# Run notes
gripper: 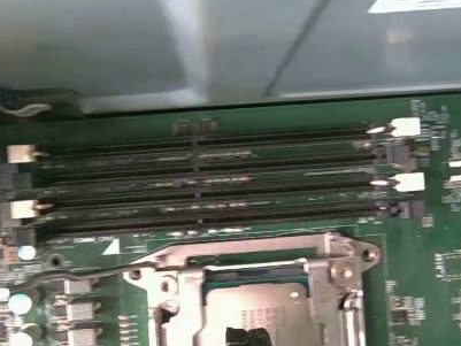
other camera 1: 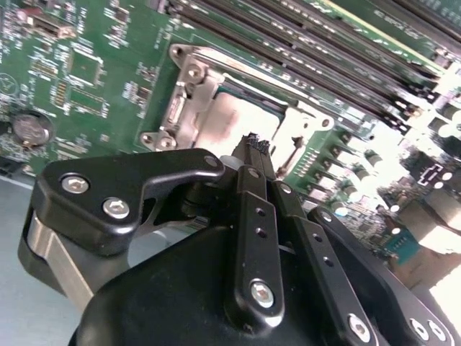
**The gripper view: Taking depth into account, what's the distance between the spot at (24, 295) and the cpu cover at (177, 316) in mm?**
60

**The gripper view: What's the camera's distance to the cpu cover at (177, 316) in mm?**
175

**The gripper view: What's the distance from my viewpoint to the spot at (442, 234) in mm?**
187

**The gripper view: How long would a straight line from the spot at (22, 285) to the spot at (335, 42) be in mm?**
152

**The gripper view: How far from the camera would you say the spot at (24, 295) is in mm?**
174

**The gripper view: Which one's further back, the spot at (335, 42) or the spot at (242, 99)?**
spot at (242, 99)

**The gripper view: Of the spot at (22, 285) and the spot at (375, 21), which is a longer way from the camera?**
spot at (22, 285)

